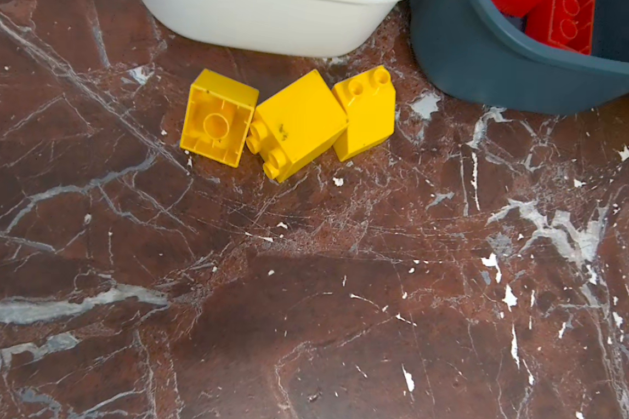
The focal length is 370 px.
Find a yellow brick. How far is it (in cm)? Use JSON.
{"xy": [301, 119], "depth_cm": 18.1}
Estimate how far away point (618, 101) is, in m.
0.265
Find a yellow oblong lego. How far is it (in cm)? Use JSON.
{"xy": [363, 93], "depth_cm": 18.9}
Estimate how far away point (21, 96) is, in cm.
18.8
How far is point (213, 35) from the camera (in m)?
0.193
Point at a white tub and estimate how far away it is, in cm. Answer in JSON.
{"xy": [312, 11], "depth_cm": 16.8}
